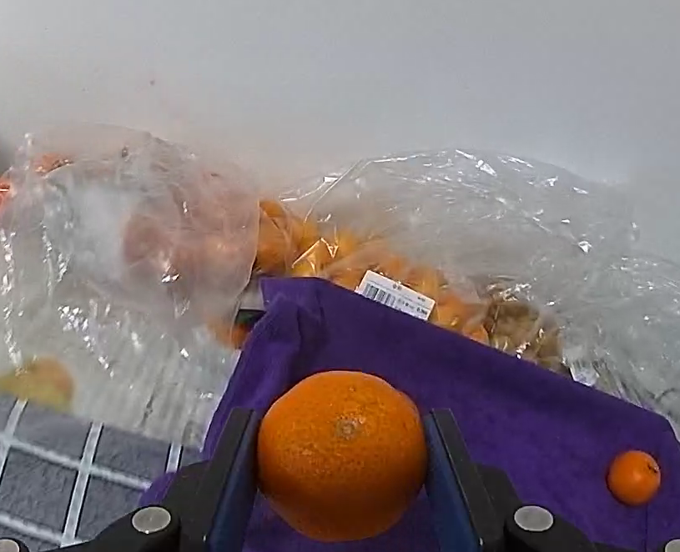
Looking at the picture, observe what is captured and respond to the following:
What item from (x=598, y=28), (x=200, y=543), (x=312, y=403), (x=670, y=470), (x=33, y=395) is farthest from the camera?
(x=598, y=28)

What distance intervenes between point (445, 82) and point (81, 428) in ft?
1.201

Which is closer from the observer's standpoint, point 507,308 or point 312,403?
point 312,403

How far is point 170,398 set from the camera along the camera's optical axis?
0.275 metres

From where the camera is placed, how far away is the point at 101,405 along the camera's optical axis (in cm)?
24.9

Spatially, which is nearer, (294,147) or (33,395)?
(33,395)

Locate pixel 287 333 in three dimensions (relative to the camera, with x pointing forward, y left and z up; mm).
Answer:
(292, 30, -33)

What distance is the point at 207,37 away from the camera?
1.259ft

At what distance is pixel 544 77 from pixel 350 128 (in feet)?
0.577

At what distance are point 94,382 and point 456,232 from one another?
0.298 metres

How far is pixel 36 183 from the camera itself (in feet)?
0.889

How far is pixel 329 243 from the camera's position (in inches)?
15.31

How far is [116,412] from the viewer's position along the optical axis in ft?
0.825

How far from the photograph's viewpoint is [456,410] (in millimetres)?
342

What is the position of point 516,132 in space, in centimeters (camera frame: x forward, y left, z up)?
(42.3, -15.5, 12.7)

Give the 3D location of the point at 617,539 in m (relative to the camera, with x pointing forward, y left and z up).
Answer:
(0.283, -0.192, -0.181)

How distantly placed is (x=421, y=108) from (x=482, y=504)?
1.258ft

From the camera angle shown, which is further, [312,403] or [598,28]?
[598,28]

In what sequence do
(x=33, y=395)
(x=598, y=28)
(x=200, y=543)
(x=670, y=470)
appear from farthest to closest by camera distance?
(x=598, y=28)
(x=670, y=470)
(x=33, y=395)
(x=200, y=543)

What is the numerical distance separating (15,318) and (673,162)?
55.9 centimetres

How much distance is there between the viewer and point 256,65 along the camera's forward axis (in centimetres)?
39.7

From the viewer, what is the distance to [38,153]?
0.944 feet

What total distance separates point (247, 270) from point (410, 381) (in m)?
0.134
